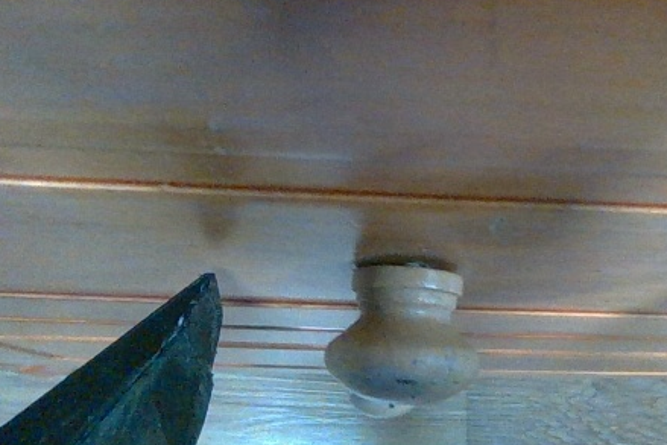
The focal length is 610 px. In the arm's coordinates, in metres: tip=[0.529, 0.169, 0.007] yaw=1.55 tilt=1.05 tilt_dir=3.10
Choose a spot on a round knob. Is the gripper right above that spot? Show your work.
Round knob: at (398, 337)
Where the gripper would land: (458, 290)
Error right in the picture ~ -0.010 m
Error up in the picture ~ -0.008 m
Picture right, in the arm's axes = (cos(yaw), sin(yaw)) = (cos(1.55), sin(1.55)) = (0.021, 1.000)
Picture up, in the arm's axes = (-sin(yaw), cos(yaw)) = (-1.000, 0.021)
Move = error right * picture right + error up * picture up = -0.010 * (0.021, 1.000) + (-0.008) * (-1.000, 0.021) = (0.008, -0.010) m
Goal = tip + move = (0.529, 0.169) + (0.008, -0.010) = (0.537, 0.159) m
Distance to move = sqrt(0.008**2 + (-0.010)**2) = 0.013 m
Lined up (within 0.02 m)? 0.013 < 0.02, so yes
